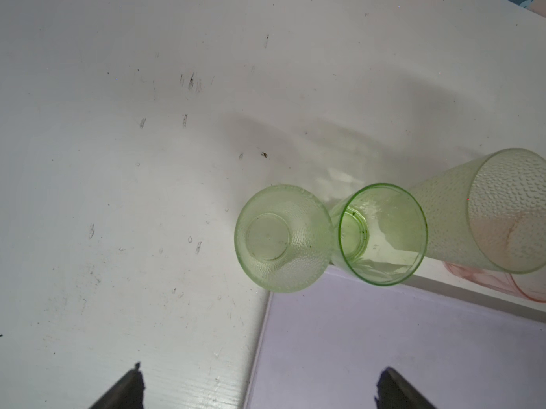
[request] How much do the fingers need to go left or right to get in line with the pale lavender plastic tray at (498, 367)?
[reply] 26.7cm to the right
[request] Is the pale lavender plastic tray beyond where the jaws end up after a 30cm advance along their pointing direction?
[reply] no
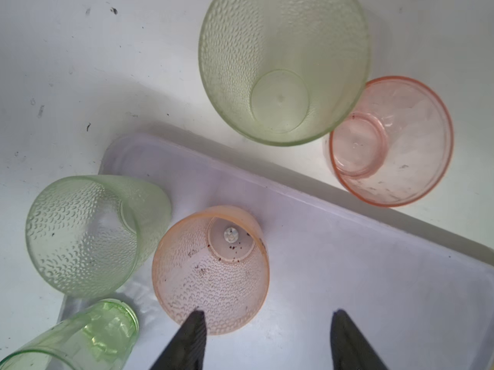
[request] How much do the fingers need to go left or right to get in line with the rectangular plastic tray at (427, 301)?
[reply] 14.8cm to the right
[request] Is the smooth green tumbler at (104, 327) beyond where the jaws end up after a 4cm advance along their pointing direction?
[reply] yes
